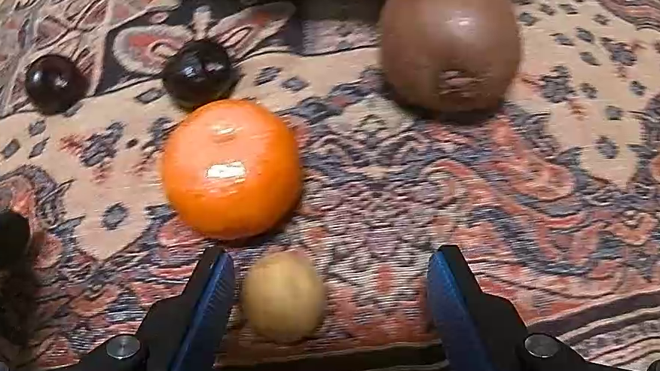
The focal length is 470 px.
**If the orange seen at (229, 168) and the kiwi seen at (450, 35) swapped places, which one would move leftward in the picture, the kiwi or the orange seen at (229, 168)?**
The kiwi.

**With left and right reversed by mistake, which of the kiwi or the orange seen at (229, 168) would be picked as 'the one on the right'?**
The orange.

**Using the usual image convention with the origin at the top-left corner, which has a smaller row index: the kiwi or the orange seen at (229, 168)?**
The kiwi.

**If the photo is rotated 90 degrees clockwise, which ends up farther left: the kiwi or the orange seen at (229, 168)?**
The orange.

